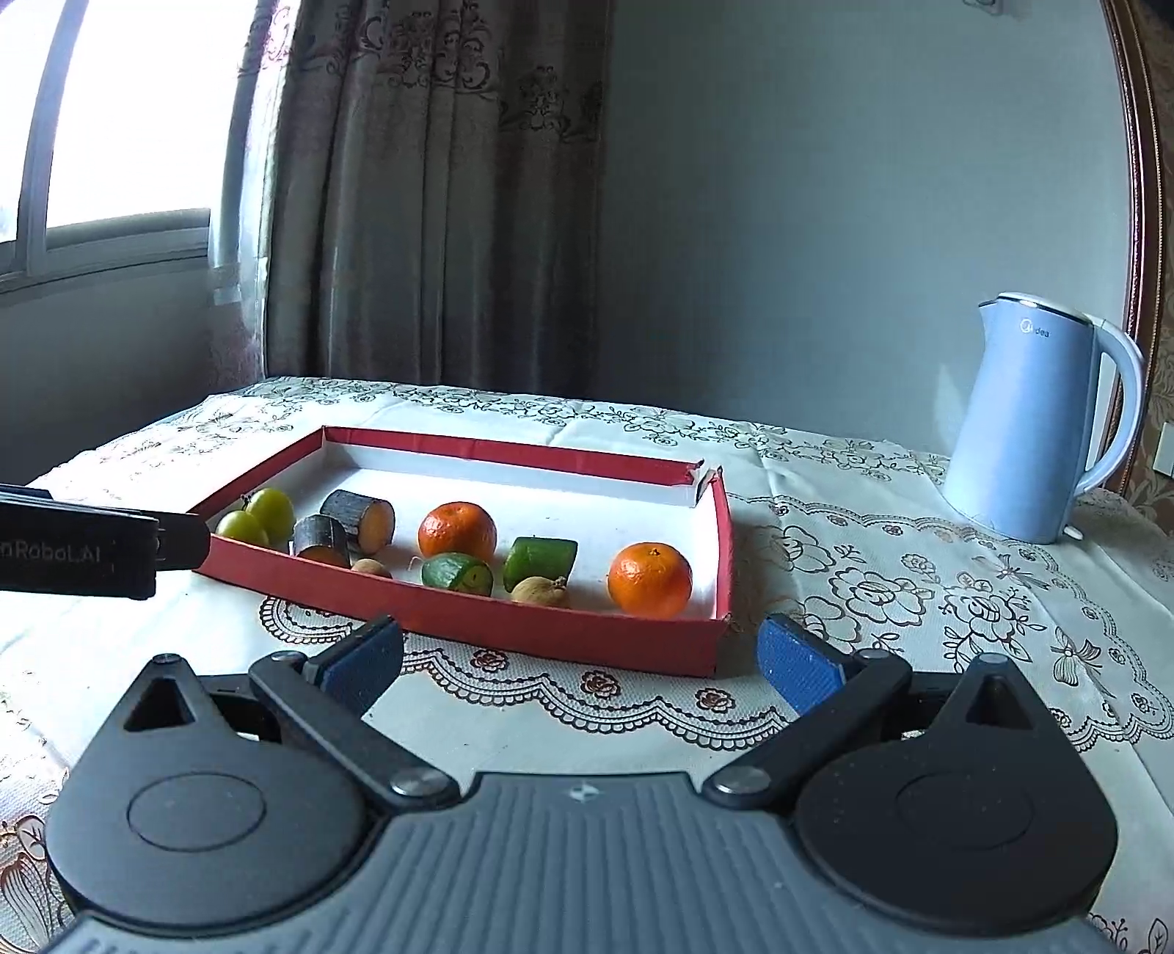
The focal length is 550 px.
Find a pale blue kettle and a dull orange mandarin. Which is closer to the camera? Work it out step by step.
Pale blue kettle: at (1017, 475), depth ≈ 40.4 cm
Dull orange mandarin: at (650, 577), depth ≈ 27.0 cm
Comparison: 27.0 < 40.4
Answer: dull orange mandarin
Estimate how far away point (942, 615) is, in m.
0.295
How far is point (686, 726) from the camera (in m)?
0.218
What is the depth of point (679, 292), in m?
1.233
